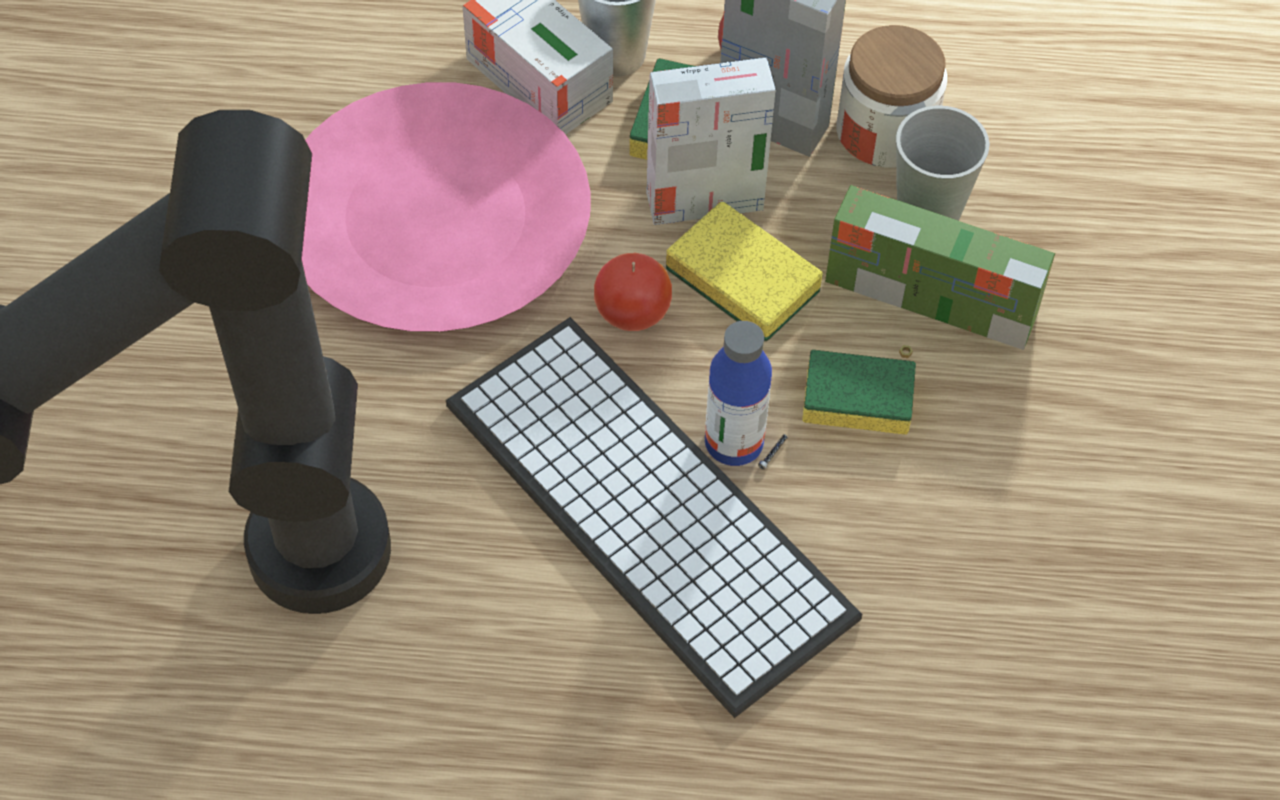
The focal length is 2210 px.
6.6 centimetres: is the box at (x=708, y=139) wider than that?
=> Yep
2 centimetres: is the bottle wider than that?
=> Yep
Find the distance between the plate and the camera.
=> 191 centimetres
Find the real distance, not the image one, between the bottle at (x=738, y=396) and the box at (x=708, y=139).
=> 25 centimetres
